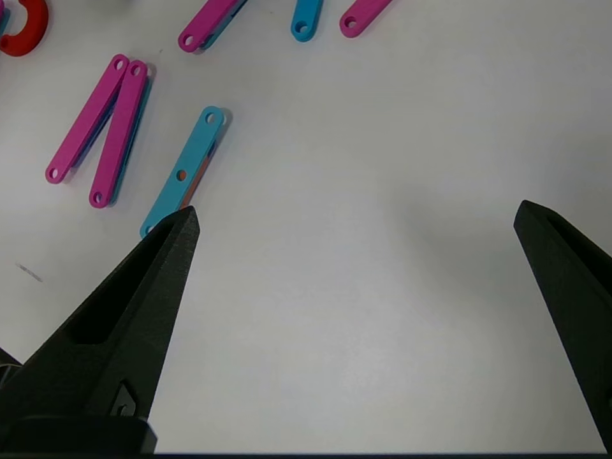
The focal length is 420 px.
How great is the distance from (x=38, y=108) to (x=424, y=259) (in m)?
0.385

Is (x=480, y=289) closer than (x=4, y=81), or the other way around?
(x=480, y=289)

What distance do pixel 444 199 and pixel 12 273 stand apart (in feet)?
1.265

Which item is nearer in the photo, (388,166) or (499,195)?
(499,195)

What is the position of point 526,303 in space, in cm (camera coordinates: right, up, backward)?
(13.4, -4.5, -24.4)

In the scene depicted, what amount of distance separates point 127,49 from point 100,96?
0.052 m

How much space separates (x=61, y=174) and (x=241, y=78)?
0.594ft

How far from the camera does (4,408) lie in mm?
66

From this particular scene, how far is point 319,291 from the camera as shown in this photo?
0.948ft

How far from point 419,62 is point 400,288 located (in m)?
0.158

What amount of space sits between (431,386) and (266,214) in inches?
6.44

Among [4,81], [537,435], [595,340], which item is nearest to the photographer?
[595,340]

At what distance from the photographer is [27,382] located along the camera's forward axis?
0.070 meters

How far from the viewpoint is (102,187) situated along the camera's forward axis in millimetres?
354

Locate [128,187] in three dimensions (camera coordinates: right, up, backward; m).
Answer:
(-0.150, 0.035, -0.359)

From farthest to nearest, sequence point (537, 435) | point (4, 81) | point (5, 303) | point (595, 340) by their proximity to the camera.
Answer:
point (4, 81), point (5, 303), point (537, 435), point (595, 340)

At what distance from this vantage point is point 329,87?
1.012 ft

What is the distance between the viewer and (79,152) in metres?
0.371

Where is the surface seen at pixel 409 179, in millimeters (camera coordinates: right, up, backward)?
(70, 34, -279)

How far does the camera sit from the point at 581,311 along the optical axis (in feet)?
0.298

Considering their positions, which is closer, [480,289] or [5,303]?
[480,289]

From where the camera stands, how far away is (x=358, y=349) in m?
0.274

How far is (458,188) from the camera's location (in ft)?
0.878
